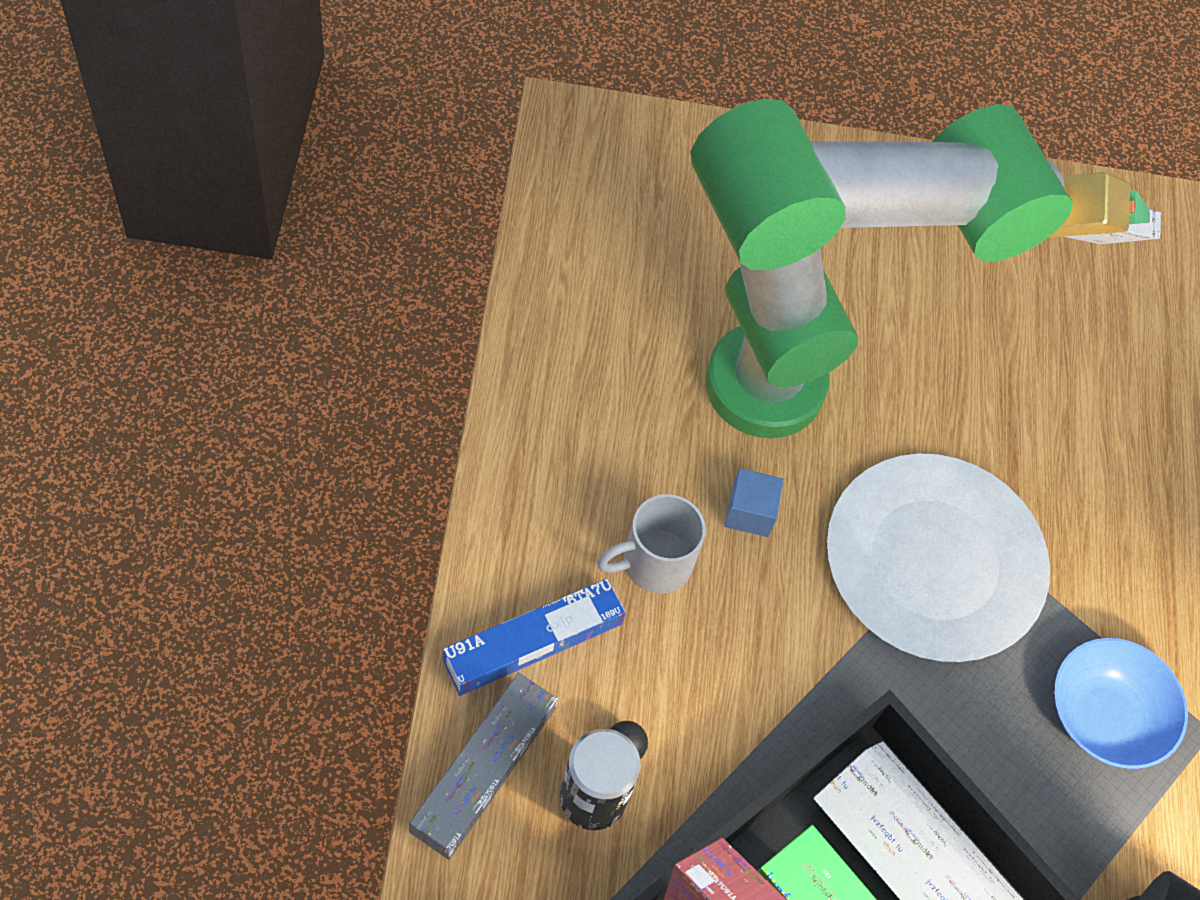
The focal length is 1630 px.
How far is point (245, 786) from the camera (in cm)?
230.5
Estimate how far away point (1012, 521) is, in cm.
176.8
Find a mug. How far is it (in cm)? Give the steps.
Location: (663, 537)
Edges: (637, 584), (675, 496)
Apparent span = sqrt((675 - 637)^2 + (584 - 496)^2) = 96 px
Actual span: about 10.0 cm
Distance = focal length * actual span / apparent span = 1630 * 10.0 / 96 = 169.8 cm
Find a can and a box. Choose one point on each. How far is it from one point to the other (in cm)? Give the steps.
Can: at (599, 779), depth: about 148.0 cm
Box: at (533, 636), depth: about 163.0 cm
Gap across the image: about 13.1 cm
Depth gap = 163.0 - 148.0 = 15.0 cm
Straight-line distance = sqrt(gap across the image^2 + depth gap^2) = sqrt(13.1^2 + 15.0^2) = 19.9 cm
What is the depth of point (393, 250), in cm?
274.4
